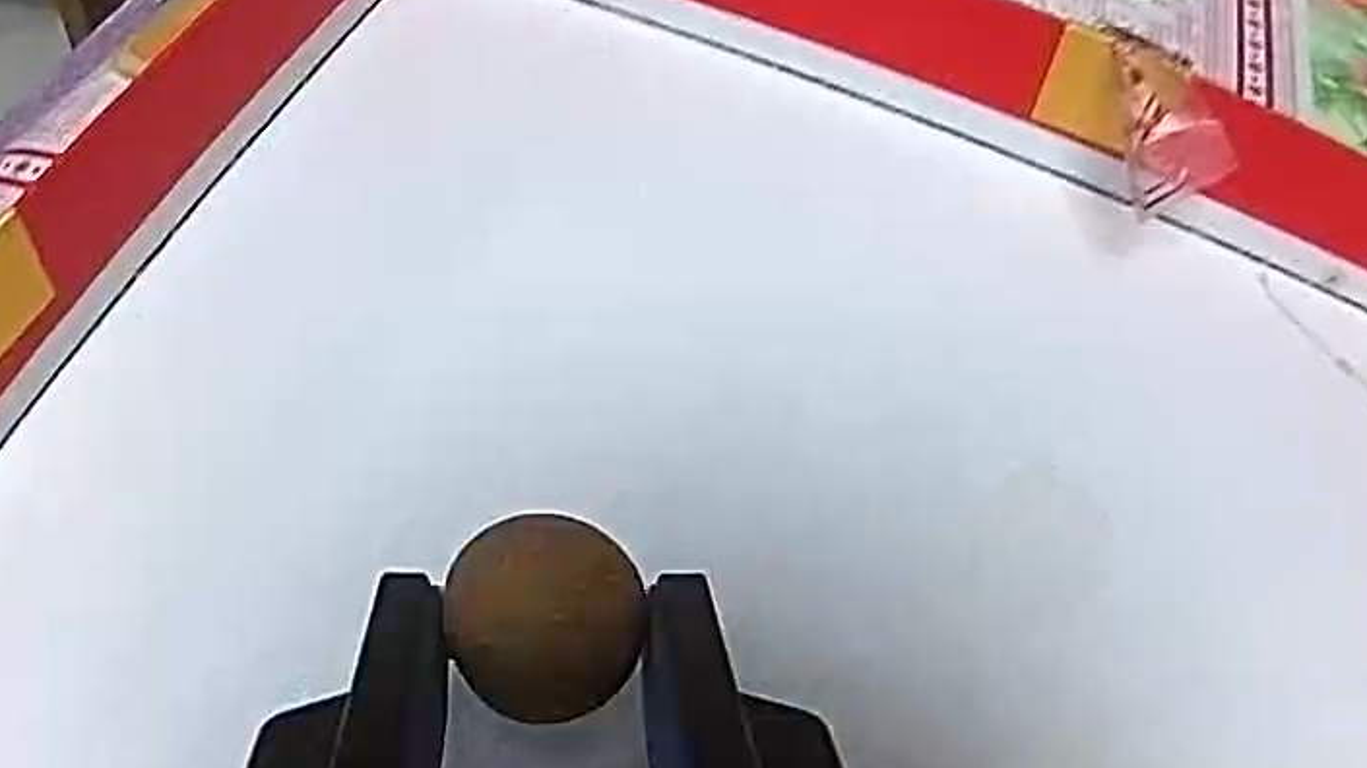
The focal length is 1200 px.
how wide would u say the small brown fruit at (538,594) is The span of the small brown fruit at (538,594) from edge to edge is 0.8in.
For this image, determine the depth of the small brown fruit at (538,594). The camera is separated from the small brown fruit at (538,594) by 4.4in.
